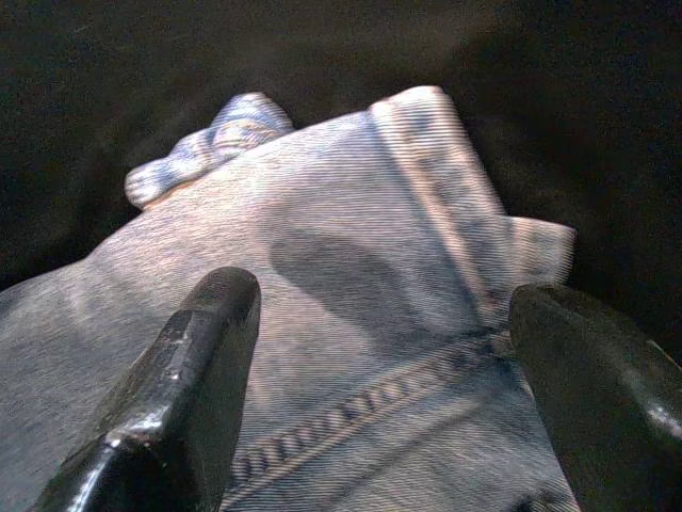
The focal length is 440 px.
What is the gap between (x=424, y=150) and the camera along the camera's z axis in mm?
95

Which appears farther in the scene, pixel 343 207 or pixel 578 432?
pixel 343 207

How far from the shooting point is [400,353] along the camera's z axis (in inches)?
4.58

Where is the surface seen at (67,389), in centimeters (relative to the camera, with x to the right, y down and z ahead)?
(-8.2, 3.8, 12.7)

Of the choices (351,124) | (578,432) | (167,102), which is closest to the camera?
(578,432)

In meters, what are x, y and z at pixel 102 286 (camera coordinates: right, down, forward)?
(-0.070, 0.007, 0.124)

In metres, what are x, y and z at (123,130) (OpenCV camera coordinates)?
(-0.065, -0.037, 0.125)

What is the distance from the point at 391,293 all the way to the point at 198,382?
60 mm

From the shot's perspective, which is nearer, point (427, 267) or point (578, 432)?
point (578, 432)

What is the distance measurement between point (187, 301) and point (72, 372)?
71mm

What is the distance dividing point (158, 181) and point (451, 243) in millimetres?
82

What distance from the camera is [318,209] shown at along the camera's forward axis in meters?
0.105

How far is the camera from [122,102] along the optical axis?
12.3cm

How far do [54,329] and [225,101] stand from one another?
0.269 ft

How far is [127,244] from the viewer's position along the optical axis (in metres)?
0.121

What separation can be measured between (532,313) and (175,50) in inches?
4.37

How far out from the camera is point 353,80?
0.370 ft

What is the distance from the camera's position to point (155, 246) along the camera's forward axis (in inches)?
4.63

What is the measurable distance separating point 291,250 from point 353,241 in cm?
1.6

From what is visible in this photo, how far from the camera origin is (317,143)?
10.2 centimetres

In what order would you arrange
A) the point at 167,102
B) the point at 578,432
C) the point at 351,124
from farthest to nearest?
1. the point at 167,102
2. the point at 351,124
3. the point at 578,432

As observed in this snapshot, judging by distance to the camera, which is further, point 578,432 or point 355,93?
point 355,93

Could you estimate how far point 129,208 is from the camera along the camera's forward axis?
13.0 centimetres
